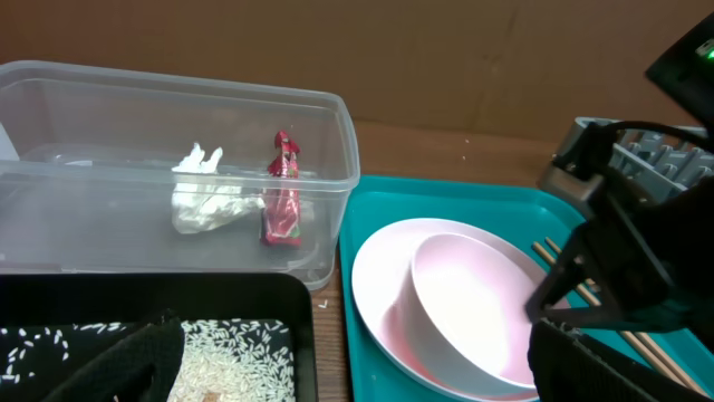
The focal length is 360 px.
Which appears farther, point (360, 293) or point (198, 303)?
point (360, 293)

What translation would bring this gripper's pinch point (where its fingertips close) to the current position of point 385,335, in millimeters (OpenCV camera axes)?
(20, 62, 164)

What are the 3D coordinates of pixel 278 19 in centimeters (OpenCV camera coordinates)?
(-11.5, -26.2, 51.7)

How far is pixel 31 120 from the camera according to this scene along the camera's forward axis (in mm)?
347

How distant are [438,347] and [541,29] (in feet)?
1.786

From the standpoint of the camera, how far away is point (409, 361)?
0.246m

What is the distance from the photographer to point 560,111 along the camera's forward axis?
649 millimetres

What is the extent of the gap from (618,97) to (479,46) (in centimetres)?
29.5

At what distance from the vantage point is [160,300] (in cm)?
24.9

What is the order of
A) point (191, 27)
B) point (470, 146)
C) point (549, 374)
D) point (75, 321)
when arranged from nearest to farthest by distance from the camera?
point (549, 374), point (75, 321), point (191, 27), point (470, 146)

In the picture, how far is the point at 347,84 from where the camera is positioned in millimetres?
580

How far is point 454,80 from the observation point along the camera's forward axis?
0.596 meters

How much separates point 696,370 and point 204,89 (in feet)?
1.669

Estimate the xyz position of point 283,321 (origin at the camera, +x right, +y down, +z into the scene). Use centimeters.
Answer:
(-5.6, 8.9, 27.1)

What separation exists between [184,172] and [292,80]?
380mm

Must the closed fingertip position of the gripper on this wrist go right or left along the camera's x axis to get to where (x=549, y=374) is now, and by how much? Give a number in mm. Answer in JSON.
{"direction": "right", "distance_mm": 47}

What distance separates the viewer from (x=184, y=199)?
244mm

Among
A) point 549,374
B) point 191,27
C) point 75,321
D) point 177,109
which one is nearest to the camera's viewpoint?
point 549,374

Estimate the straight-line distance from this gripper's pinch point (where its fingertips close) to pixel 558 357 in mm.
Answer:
49

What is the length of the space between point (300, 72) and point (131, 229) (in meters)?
0.386

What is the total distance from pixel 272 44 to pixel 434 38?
24.5cm

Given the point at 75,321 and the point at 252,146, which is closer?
the point at 75,321

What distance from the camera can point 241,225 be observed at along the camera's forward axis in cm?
26.3

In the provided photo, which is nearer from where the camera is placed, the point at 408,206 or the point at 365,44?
the point at 408,206

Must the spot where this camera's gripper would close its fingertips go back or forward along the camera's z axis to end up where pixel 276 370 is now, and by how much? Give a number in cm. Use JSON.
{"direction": "forward", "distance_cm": 14.6}

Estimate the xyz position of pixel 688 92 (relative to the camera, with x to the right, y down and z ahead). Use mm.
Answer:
(172, -57, 187)

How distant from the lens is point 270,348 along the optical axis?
253mm
